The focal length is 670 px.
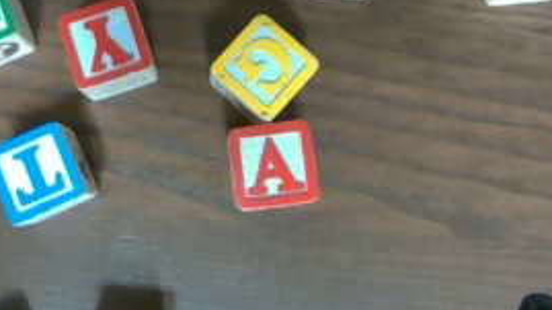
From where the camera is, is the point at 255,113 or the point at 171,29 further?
the point at 171,29

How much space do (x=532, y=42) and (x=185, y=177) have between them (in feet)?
0.506

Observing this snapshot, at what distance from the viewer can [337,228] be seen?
0.909 ft

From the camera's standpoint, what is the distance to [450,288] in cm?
28.0

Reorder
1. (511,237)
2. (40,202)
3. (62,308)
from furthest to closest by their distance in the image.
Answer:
(511,237) → (62,308) → (40,202)

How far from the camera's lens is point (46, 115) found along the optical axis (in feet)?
0.876

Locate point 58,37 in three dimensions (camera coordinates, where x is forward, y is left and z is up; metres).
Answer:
(0.269, 0.092, 0.049)

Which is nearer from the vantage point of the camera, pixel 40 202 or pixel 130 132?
pixel 40 202

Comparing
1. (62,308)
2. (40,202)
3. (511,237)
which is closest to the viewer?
(40,202)

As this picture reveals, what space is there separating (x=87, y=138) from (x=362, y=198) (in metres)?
0.114

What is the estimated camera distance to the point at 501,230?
284mm

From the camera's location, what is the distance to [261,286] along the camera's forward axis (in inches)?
10.72

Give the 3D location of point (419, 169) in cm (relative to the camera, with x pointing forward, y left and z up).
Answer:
(28.2, -5.7, -0.5)

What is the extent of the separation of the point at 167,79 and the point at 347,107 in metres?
0.075

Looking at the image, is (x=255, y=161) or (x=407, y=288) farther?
(x=407, y=288)

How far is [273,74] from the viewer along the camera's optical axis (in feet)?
0.813

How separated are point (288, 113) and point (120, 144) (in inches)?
2.77

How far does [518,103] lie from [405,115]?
0.153ft

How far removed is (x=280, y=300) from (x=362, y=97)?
0.290 feet

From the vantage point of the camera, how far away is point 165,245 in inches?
10.60

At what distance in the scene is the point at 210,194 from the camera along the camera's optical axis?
10.72 inches

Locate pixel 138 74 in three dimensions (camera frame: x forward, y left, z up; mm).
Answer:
(247, 52, 30)

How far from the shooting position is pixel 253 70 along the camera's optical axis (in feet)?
0.810
